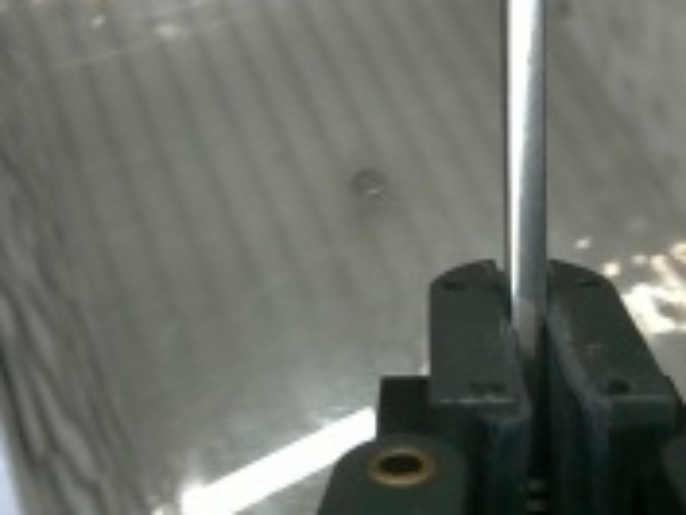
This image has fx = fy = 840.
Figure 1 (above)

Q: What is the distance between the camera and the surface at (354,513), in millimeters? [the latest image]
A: 66 mm
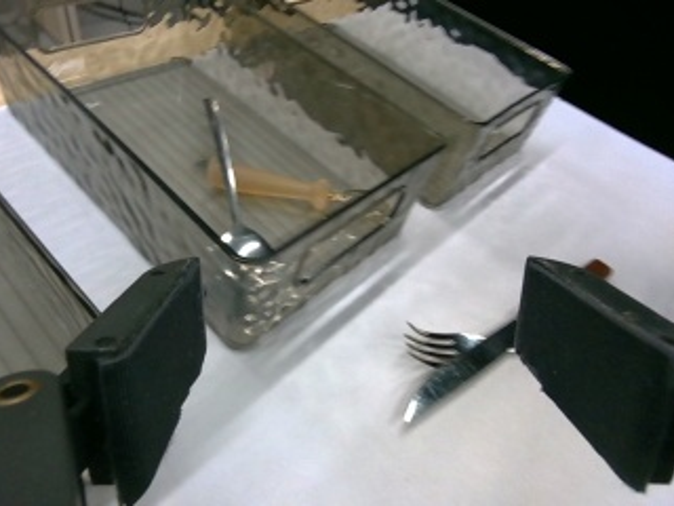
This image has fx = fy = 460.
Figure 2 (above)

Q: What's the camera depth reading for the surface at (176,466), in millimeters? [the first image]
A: 191 mm
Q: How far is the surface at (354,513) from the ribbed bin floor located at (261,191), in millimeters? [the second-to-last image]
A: 161 mm
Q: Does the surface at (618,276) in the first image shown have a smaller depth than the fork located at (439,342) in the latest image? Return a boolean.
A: True
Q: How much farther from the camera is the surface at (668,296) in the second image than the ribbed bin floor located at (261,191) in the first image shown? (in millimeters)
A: 117 mm
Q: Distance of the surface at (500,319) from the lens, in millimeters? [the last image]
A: 289 mm
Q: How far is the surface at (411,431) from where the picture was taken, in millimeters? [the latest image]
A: 230 mm
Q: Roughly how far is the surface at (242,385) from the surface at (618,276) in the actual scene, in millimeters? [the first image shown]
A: 96 mm
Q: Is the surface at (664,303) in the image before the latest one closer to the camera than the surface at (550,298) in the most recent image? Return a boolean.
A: False
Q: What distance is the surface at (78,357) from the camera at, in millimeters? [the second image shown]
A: 63 mm
